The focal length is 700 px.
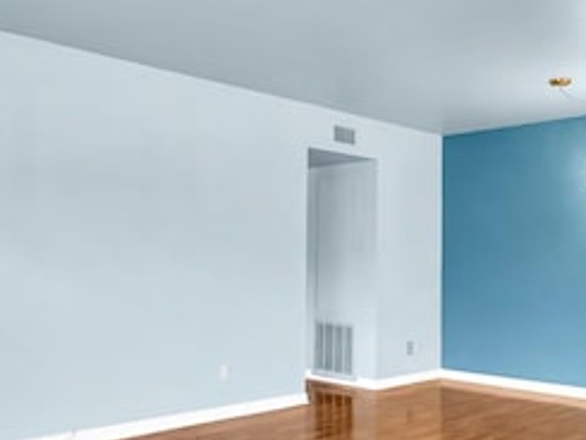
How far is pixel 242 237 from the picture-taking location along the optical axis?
574 centimetres

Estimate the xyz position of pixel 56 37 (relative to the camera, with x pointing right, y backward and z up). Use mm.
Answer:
(-1516, -4484, 1162)

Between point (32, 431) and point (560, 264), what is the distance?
492cm

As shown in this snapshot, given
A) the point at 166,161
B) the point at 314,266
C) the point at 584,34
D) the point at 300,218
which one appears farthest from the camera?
the point at 314,266

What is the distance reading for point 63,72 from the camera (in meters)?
4.65

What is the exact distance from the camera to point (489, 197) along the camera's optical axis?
24.0 ft

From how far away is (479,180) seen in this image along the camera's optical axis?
7.41 metres

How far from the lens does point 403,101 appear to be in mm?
6184

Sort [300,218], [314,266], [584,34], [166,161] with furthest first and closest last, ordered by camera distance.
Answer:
[314,266]
[300,218]
[166,161]
[584,34]

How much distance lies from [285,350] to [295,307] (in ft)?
1.26

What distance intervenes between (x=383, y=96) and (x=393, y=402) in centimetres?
267

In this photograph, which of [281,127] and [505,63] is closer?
[505,63]

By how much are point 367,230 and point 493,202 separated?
4.50 feet

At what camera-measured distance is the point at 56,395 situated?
4.50 metres

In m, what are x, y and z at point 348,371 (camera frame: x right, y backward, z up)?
(0.55, -7.14, -1.56)

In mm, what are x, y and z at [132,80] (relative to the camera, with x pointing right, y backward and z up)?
(-1150, -5025, 993)

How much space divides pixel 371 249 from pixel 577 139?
2.18 m

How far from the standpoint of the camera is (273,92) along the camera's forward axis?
5898 mm

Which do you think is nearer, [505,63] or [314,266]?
[505,63]

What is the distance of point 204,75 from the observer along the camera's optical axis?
538 cm

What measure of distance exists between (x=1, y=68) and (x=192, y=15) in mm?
1284

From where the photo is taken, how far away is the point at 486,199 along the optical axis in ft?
24.1

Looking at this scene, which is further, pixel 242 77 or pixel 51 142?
pixel 242 77
